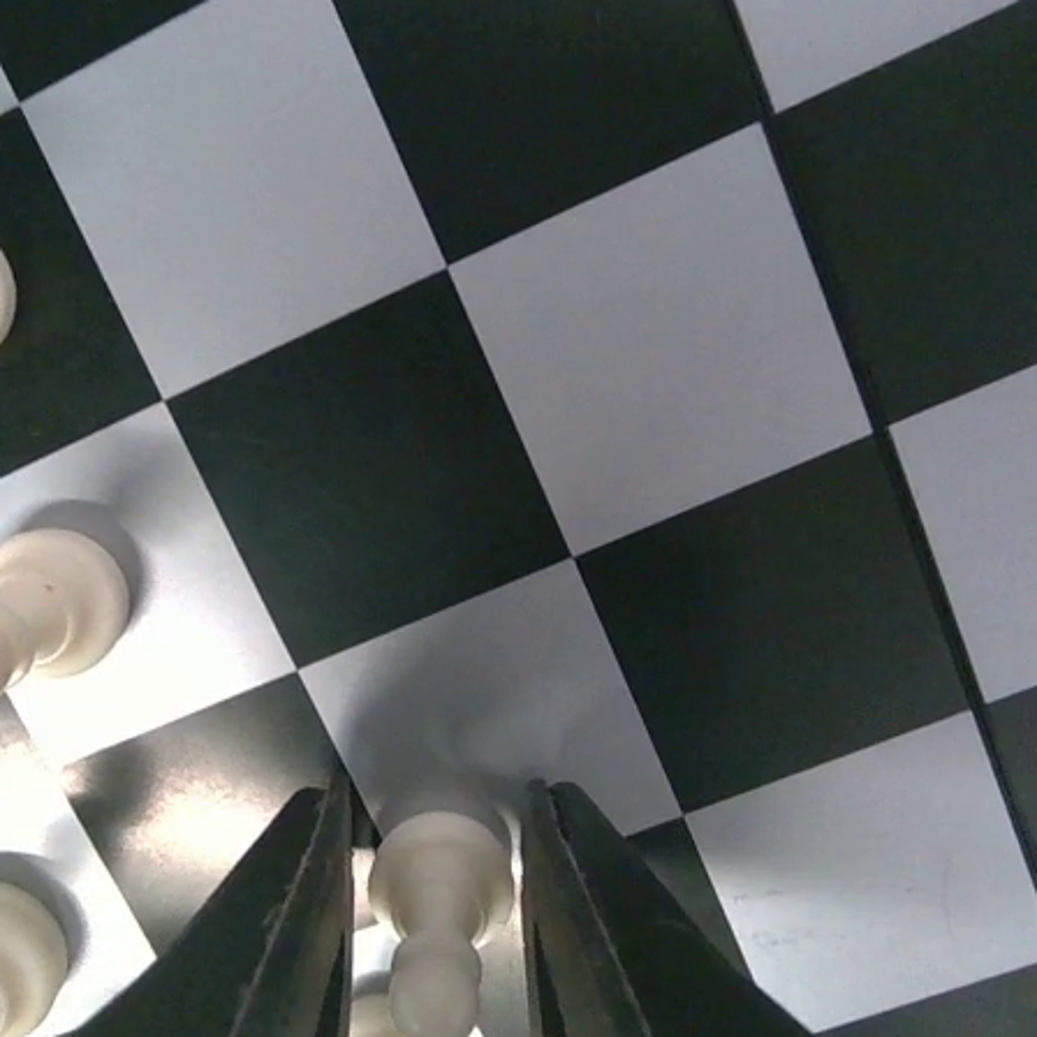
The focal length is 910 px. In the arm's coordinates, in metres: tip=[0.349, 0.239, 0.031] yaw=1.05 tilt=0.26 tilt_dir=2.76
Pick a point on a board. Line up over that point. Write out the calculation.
Board: at (371, 466)
Spot straight below the gripper: (435, 831)
Offset right in the picture: about -0.007 m
Offset up in the picture: about 0.039 m
Picture right, in the arm's axes = (cos(yaw), sin(yaw)) = (cos(1.05), sin(1.05)) = (0.498, 0.867)
Picture up, in the arm's axes = (-sin(yaw), cos(yaw)) = (-0.867, 0.498)
Move = offset right * picture right + offset up * picture up = -0.007 * (0.498, 0.867) + 0.039 * (-0.867, 0.498) = (-0.037, 0.013) m
Target = tip + move = (0.349, 0.239) + (-0.037, 0.013) = (0.312, 0.252) m
Length of the move = sqrt((-0.037)^2 + 0.013^2) = 0.039 m
Lined up already (within 0.02 m)? 0.039 >= 0.02, so no
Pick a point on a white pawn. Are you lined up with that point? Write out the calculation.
White pawn: at (438, 890)
Spot straight below the gripper: (435, 831)
Offset right in the picture: about 0.000 m
Offset up in the picture: about -0.002 m
Picture right, in the arm's axes = (cos(yaw), sin(yaw)) = (cos(1.05), sin(1.05)) = (0.498, 0.867)
Picture up, in the arm's axes = (-sin(yaw), cos(yaw)) = (-0.867, 0.498)
Move = offset right * picture right + offset up * picture up = 0.000 * (0.498, 0.867) + (-0.002) * (-0.867, 0.498) = (0.002, -0.001) m
Target = tip + move = (0.349, 0.239) + (0.002, -0.001) = (0.351, 0.238) m
Length of the move = sqrt(0.002^2 + (-0.001)^2) = 0.002 m
Lined up (within 0.02 m)? 0.002 < 0.02, so yes
